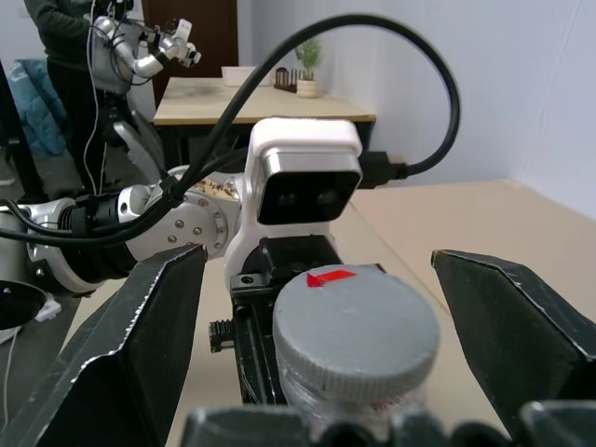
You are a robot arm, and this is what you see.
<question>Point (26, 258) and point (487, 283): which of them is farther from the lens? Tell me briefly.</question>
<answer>Out of point (26, 258) and point (487, 283), the one further from the camera is point (26, 258).</answer>
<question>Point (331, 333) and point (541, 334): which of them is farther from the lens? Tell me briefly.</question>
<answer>Out of point (331, 333) and point (541, 334), the one further from the camera is point (331, 333).</answer>
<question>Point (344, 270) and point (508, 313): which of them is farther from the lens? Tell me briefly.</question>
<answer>Out of point (344, 270) and point (508, 313), the one further from the camera is point (344, 270).</answer>
